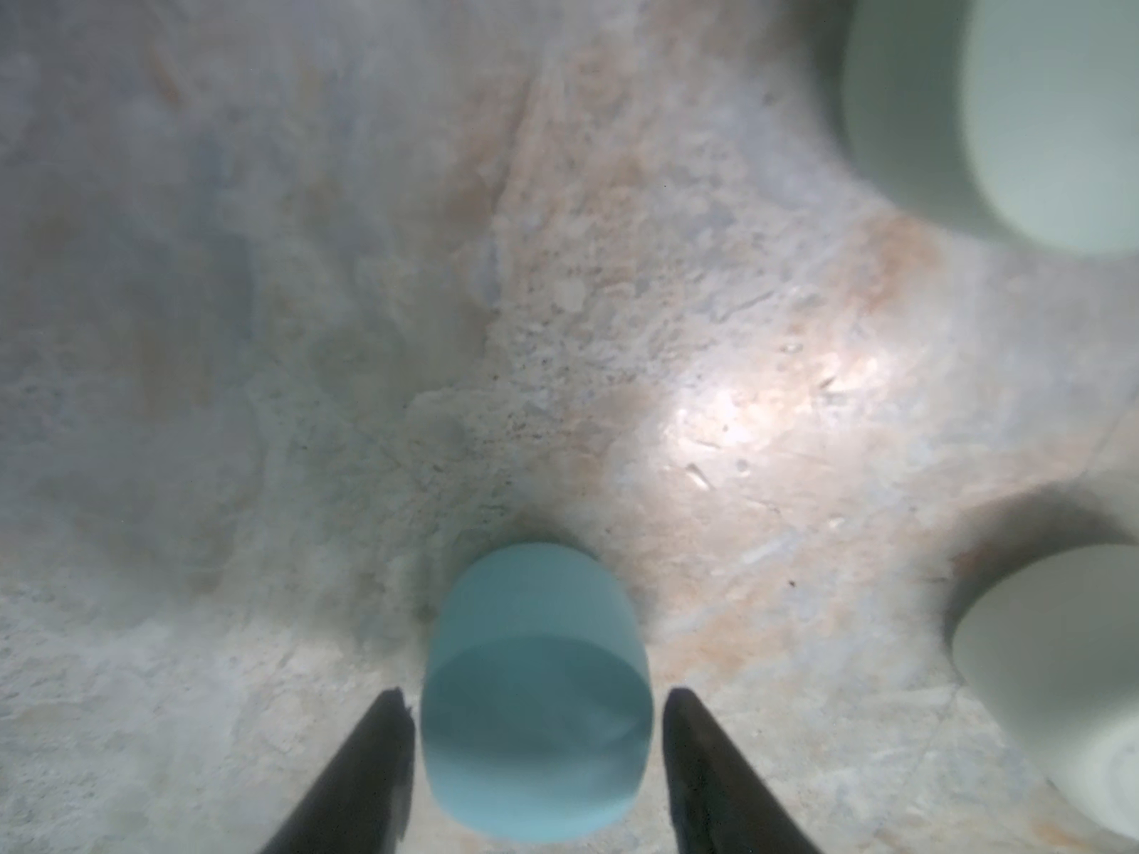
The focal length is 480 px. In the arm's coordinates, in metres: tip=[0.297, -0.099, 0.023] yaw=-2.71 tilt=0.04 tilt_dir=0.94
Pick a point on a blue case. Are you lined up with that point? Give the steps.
Blue case: pixel (532, 694)
Going straight down, the gripper lands at: (534, 707)
Gap right in the image ≈ 0.001 m
Gap up in the image ≈ 0.021 m
Image right, in the arm's axes = (cos(yaw), sin(yaw)) = (cos(-2.71), sin(-2.71)) = (-0.908, -0.418)
Image up, in the arm's axes = (-sin(yaw), cos(yaw)) = (0.418, -0.908)
Move = gap right · image right + gap up · image up = 0.001 · (-0.908, -0.418) + 0.021 · (0.418, -0.908) = (0.008, -0.019) m
Goal = tip + move = (0.297, -0.099) + (0.008, -0.019) = (0.305, -0.118) m
Distance to move = √(0.008² + (-0.019)²) = 0.021 m
Lined up (within 0.02 m)? 0.021 ≥ 0.02, so no
